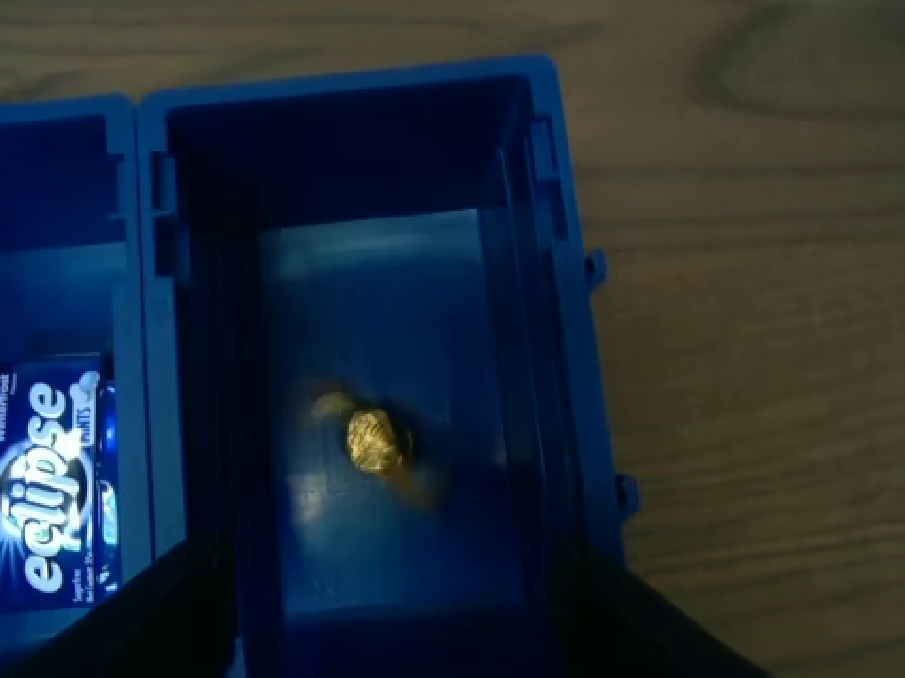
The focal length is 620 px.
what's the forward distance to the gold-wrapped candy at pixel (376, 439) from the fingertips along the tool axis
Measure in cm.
Looks like 8.1 centimetres.

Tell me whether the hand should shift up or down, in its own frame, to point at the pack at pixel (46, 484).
The gripper should go down.

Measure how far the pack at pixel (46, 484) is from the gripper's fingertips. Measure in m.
Around 0.135 metres, I'd say.

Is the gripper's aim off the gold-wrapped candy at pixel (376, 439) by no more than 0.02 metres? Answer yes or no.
No.

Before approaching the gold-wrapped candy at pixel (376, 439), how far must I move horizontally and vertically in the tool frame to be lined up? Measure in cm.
Move 0.9 centimetres left and 4.2 centimetres down.

